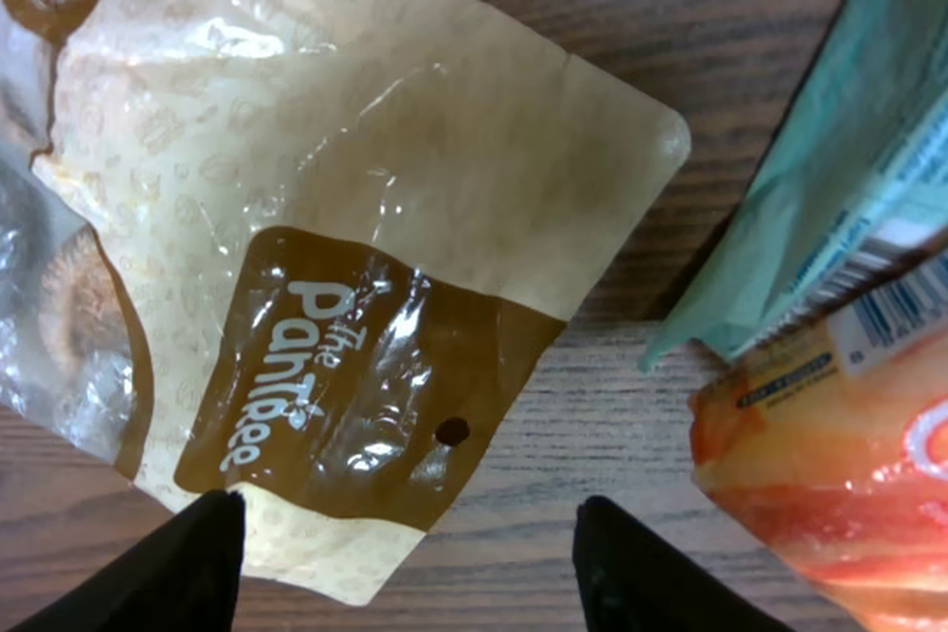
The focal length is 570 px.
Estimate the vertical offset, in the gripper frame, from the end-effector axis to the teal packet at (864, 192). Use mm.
Up: 54 millimeters
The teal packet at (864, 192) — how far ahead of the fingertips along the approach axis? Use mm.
Approx. 5 millimeters
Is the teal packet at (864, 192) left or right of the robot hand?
Right
